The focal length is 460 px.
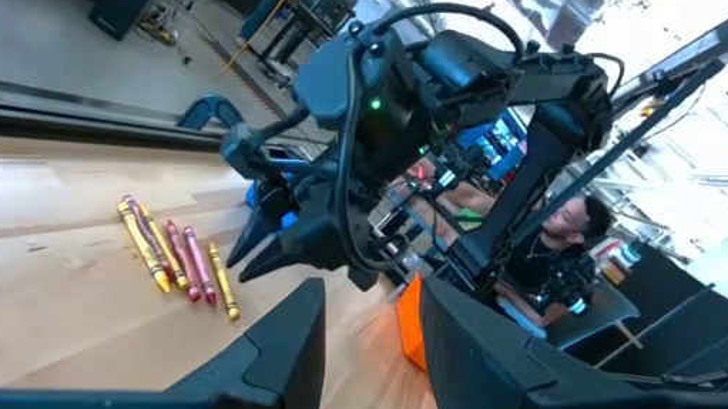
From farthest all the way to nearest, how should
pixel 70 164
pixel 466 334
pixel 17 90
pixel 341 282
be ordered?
pixel 17 90
pixel 341 282
pixel 70 164
pixel 466 334

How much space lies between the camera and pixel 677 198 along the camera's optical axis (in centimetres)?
408.9

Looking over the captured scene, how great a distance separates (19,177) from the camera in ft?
1.031

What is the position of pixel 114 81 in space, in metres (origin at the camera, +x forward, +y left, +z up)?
(2.570, 1.426, 0.701)

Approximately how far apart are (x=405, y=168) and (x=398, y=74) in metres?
0.083

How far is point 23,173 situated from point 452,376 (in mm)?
359

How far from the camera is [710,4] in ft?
10.383

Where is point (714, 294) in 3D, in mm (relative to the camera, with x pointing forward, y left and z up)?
(3547, -2613, -673)

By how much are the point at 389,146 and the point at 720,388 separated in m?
0.630

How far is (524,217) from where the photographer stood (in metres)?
0.682

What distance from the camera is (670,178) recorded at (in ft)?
13.555

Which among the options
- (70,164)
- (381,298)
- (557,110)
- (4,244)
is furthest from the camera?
(381,298)

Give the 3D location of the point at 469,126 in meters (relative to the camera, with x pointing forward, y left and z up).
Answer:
(0.371, -0.082, 0.061)

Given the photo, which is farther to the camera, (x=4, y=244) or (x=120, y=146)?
(x=120, y=146)

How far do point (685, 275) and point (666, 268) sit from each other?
14.0 cm

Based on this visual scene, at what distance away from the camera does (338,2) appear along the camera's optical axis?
436.3 centimetres

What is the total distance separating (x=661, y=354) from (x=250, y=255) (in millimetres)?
3919

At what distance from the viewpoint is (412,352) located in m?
0.584

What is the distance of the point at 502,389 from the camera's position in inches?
2.62

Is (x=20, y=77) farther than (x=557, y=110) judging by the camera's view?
Yes

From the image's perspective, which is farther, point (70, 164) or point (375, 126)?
point (70, 164)

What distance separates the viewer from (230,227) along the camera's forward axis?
0.489 metres

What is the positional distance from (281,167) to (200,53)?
14.649ft
